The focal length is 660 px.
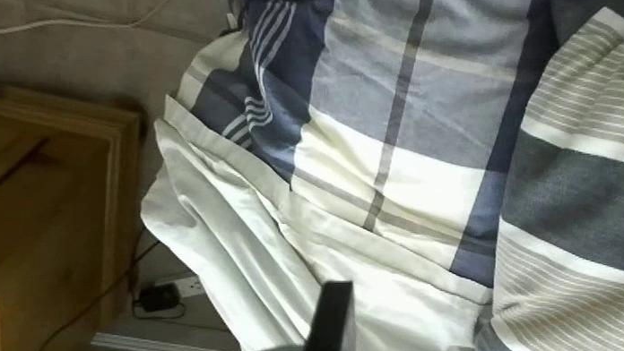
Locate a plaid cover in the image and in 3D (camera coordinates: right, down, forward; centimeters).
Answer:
(442, 89), at (9.9, -6.6, 49.5)

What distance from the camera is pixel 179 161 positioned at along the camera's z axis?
0.654 metres

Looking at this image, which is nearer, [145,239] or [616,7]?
[616,7]

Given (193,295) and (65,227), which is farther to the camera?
(193,295)

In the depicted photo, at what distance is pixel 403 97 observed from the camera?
0.507 metres

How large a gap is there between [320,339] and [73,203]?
936mm

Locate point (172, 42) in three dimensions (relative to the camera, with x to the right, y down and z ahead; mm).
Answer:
(-237, -230, 1220)

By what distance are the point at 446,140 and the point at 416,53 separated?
0.072 meters

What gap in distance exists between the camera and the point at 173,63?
48.60 inches

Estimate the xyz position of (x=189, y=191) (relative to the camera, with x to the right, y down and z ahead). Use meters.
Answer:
(-0.112, 0.016, 0.639)

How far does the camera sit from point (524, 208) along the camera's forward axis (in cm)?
44.8

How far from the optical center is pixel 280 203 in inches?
23.05

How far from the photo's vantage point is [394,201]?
1.809ft

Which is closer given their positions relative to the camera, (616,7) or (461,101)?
(616,7)

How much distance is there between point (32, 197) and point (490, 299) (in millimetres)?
664

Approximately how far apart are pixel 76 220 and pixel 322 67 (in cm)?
63.3

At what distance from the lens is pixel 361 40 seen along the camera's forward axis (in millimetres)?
505

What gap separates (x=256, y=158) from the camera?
23.37 inches
